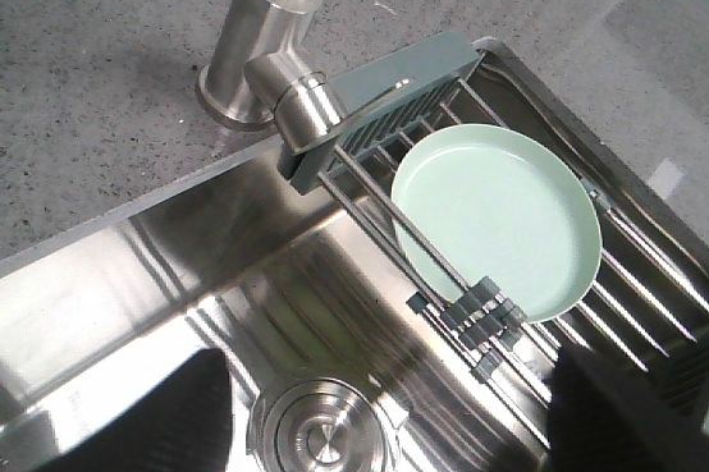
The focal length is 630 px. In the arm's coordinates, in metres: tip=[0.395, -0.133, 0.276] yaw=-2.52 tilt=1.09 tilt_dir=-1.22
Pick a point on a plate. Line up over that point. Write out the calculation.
Plate: at (499, 219)
Spot straight below the gripper: below the image
Gap right in the image ≈ 0.231 m
Gap up in the image ≈ 0.292 m
Image right, in the arm's axes = (cos(yaw), sin(yaw)) = (cos(-2.52), sin(-2.52)) = (-0.813, -0.582)
Image up, in the arm's axes = (-sin(yaw), cos(yaw)) = (0.582, -0.813)
Move = gap right × image right + gap up × image up = 0.231 × (-0.813, -0.582) + 0.292 × (0.582, -0.813) = (-0.018, -0.372) m
Goal = tip + move = (0.395, -0.133) + (-0.018, -0.372) = (0.377, -0.505) m
Distance to move = √((-0.018)² + (-0.372)²) = 0.372 m
Already lined up (within 0.02 m)? 0.372 ≥ 0.02, so no
